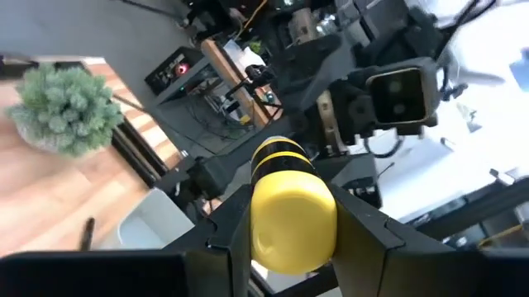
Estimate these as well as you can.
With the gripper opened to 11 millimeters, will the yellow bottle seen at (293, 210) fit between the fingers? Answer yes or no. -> no
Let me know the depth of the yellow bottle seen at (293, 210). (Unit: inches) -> 3 inches
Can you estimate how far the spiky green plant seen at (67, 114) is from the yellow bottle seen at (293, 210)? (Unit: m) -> 0.42 meters
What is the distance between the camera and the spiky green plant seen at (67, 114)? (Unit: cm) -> 38 centimeters
